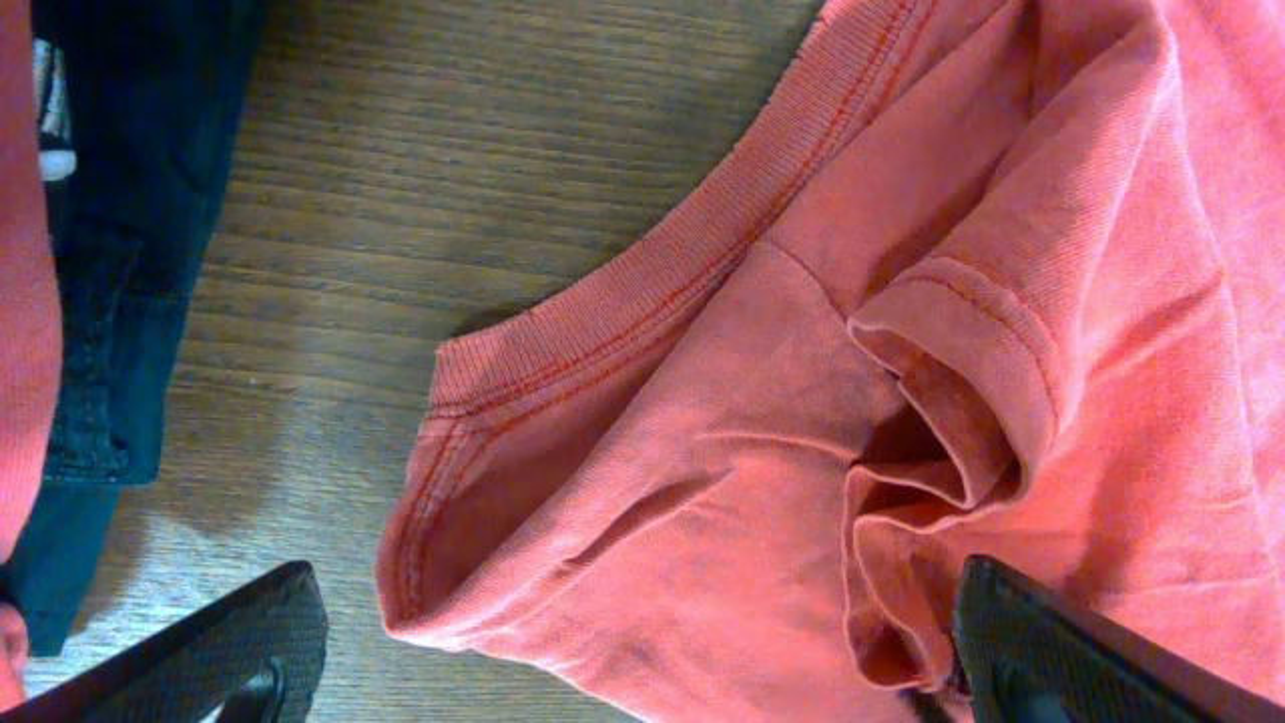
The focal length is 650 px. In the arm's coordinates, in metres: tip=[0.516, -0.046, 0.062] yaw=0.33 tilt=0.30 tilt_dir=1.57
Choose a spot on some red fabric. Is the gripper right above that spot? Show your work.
Red fabric: pixel (920, 360)
Where the gripper would land: (616, 472)
Gap right in the picture: about 0.061 m
Gap up in the picture: about 0.029 m
Picture right, in the arm's axes = (cos(yaw), sin(yaw)) = (cos(0.33), sin(0.33)) = (0.946, 0.324)
Picture up, in the arm's axes = (-sin(yaw), cos(yaw)) = (-0.324, 0.946)
Move = gap right * picture right + gap up * picture up = 0.061 * (0.946, 0.324) + 0.029 * (-0.324, 0.946) = (0.048, 0.047) m
Target = tip + move = (0.516, -0.046) + (0.048, 0.047) = (0.564, 0.001) m
Length of the move = sqrt(0.048^2 + 0.047^2) = 0.067 m
Lined up (within 0.02 m)? 0.067 >= 0.02, so no
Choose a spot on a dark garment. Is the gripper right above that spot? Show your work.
Dark garment: pixel (157, 53)
Where the gripper would land: (616, 472)
Gap right in the picture: about -0.081 m
Gap up in the picture: about 0.083 m
Picture right, in the arm's axes = (cos(yaw), sin(yaw)) = (cos(0.33), sin(0.33)) = (0.946, 0.324)
Picture up, in the arm's axes = (-sin(yaw), cos(yaw)) = (-0.324, 0.946)
Move = gap right * picture right + gap up * picture up = -0.081 * (0.946, 0.324) + 0.083 * (-0.324, 0.946) = (-0.104, 0.052) m
Target = tip + move = (0.516, -0.046) + (-0.104, 0.052) = (0.412, 0.006) m
Length of the move = sqrt((-0.104)^2 + 0.052^2) = 0.116 m
Lined up (within 0.02 m)? 0.116 >= 0.02, so no
